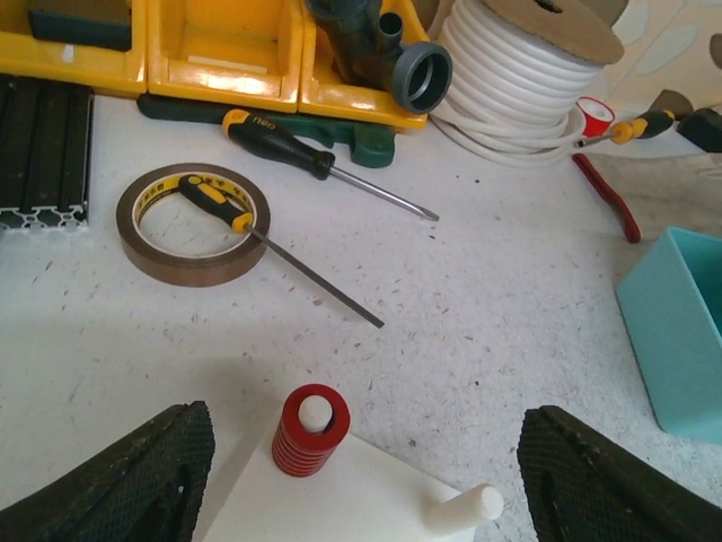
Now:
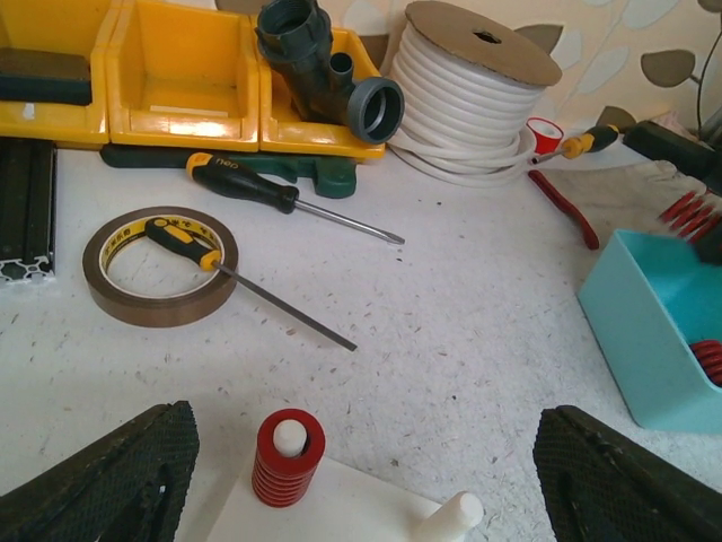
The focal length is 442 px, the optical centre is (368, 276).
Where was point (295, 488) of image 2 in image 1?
[315, 462]
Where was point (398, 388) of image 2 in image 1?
[421, 369]
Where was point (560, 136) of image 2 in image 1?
[610, 118]
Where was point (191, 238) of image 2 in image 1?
[224, 199]
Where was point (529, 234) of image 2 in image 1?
[568, 221]
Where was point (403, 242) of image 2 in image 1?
[437, 219]
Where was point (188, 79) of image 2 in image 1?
[229, 30]
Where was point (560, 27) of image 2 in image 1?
[625, 0]
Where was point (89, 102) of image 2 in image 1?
[129, 48]
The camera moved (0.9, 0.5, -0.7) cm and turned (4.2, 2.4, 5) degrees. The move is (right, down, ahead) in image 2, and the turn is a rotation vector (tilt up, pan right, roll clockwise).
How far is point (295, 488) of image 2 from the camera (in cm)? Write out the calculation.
In image 1: (315, 462)
Lens distortion: small
With the camera's turn undone = (315, 462) rotated by (-4.2, -2.4, -5) degrees = (313, 507)
Parallax in y = 507 - 488 = 19 px
Pixels from centre = 507 - 276 = 231 px
Depth = (focal length · move down - pixels from centre · move ahead) / parallax = (442 · 0.5 - 231 · (-0.7)) / 19 = (221 - (-161.7)) / 19 = 382.7 / 19 = 20.1 cm
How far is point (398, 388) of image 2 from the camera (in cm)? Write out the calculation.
In image 1: (421, 369)
Lens distortion: small
With the camera's turn undone = (421, 369) rotated by (-4.2, -2.4, -5) degrees = (413, 399)
Parallax in x = 413 - 398 = 15 px
Pixels from centre = 413 - 368 = 45 px
Depth = (focal length · move right - pixels from centre · move ahead) / parallax = (442 · 0.9 - 45 · (-0.7)) / 15 = (397.8 - (-31.5)) / 15 = 429.3 / 15 = 28.6 cm
